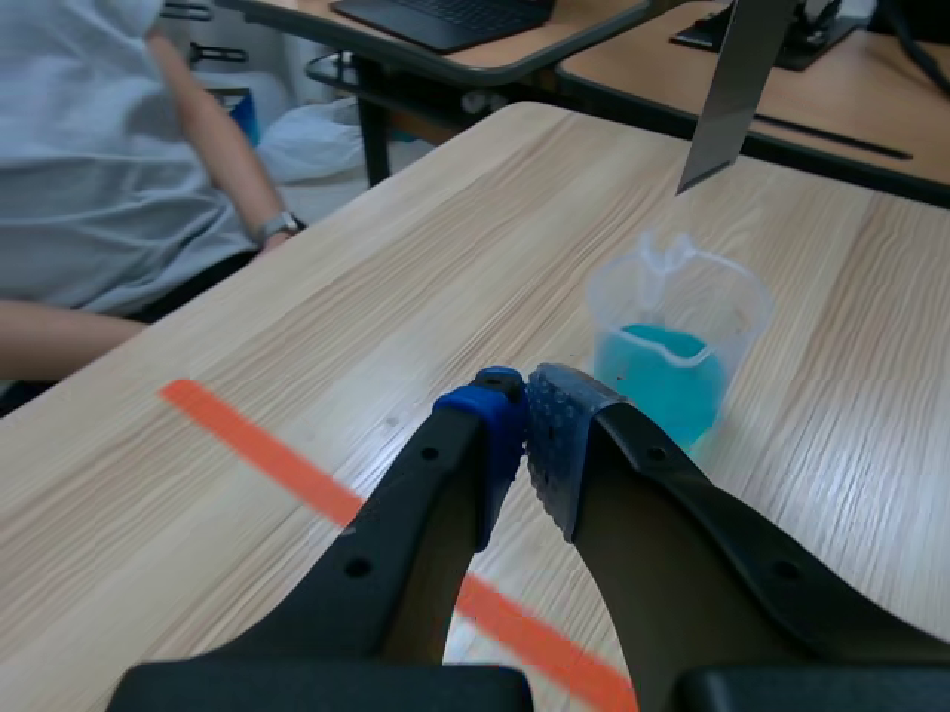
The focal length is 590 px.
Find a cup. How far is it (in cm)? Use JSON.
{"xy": [680, 312], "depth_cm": 35.8}
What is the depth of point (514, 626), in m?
0.275
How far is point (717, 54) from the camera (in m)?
0.803
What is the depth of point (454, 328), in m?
0.421
